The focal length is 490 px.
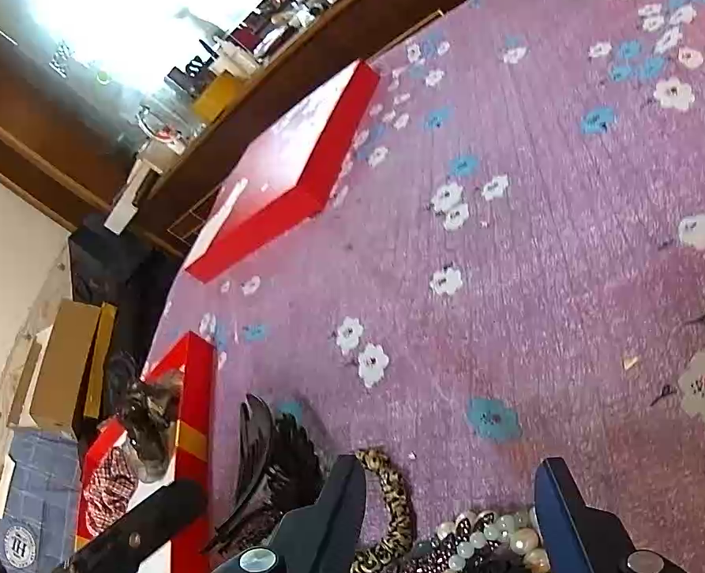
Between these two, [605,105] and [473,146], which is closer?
[605,105]

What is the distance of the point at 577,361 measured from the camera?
0.170 meters

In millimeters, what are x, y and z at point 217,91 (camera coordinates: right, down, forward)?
(-276, -382, 874)

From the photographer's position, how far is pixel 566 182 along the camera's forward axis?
0.754ft

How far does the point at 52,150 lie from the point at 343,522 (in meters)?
1.559

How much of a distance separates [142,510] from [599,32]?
40.1 centimetres

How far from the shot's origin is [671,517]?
0.112 metres

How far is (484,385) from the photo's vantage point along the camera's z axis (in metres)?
0.199

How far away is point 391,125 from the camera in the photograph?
440mm

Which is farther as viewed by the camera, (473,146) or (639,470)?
(473,146)

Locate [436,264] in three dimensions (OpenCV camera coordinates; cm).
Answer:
(4.7, -1.3, 27.1)

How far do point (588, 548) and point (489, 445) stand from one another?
113mm

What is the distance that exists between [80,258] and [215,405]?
1302 mm

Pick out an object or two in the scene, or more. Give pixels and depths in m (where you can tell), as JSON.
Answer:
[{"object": "table", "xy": [654, 288], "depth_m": 0.160}, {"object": "leopard band", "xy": [398, 509]}]

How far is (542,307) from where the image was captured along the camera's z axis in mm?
197

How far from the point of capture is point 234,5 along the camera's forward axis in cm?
91.0

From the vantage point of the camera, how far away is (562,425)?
16.0 centimetres

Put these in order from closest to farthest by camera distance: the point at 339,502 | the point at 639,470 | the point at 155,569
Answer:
1. the point at 339,502
2. the point at 639,470
3. the point at 155,569
